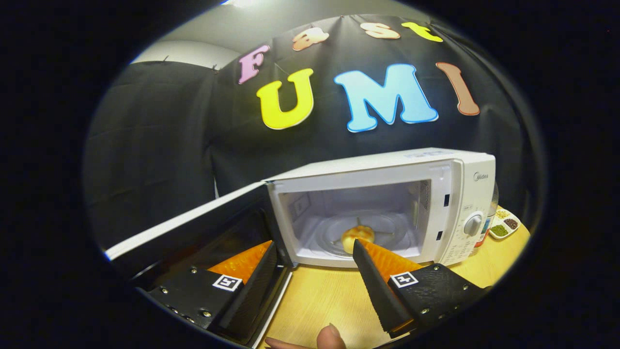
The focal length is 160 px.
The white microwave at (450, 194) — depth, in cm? Approximately 17.1 cm
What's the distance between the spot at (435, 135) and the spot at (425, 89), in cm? Approximately 20.6 cm
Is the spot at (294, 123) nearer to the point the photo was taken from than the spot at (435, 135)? Nope
